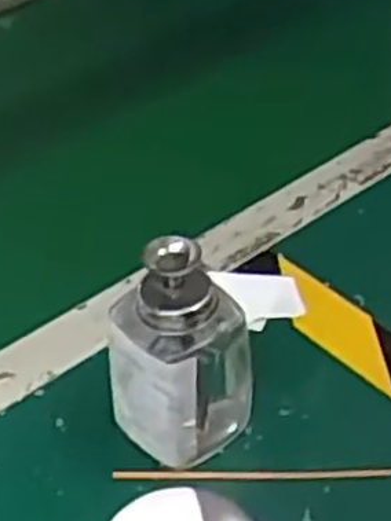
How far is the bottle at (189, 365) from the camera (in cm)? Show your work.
Endpoints: (172, 235), (185, 468)
True span: about 11.8 cm
Span in pixels = sqrt((185 - 172)^2 + (468 - 235)^2) = 233 px
Focal length: about 960 px
Distance = focal length * true span / span in pixels = 960 * 11.8 / 233 = 48.6 cm
